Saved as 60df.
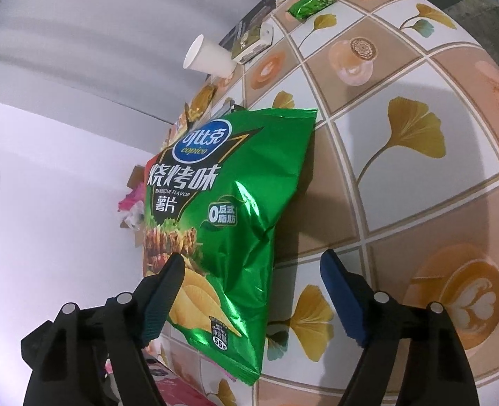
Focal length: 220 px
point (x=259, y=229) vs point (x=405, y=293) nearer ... point (x=405, y=293)
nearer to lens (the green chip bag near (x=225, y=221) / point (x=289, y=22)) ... the green chip bag near (x=225, y=221)
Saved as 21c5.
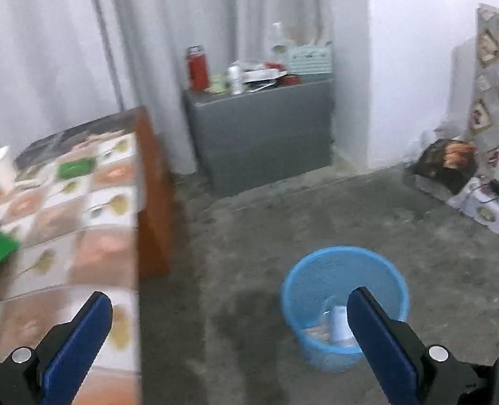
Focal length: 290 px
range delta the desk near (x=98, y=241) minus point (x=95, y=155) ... -8 inches
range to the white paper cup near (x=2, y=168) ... 18 inches
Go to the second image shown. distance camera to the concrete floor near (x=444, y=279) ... 29 inches
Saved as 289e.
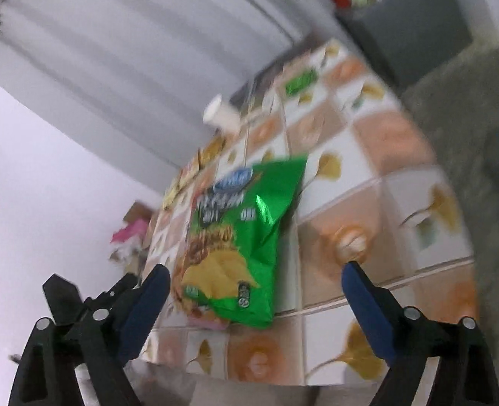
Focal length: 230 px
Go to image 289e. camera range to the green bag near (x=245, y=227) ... 9 inches
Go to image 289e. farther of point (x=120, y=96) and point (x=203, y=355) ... point (x=120, y=96)
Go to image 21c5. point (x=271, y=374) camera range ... 24 inches
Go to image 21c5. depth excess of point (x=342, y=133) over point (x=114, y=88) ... 13 inches
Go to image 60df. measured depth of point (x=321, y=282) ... 5 inches
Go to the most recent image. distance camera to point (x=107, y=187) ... 53 inches
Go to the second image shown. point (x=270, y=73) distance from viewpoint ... 42 inches
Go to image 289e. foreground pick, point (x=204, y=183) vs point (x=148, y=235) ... point (x=204, y=183)
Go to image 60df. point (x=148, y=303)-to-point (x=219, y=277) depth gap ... 2 inches
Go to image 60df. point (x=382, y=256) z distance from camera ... 4 inches
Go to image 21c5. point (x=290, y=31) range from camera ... 41 inches
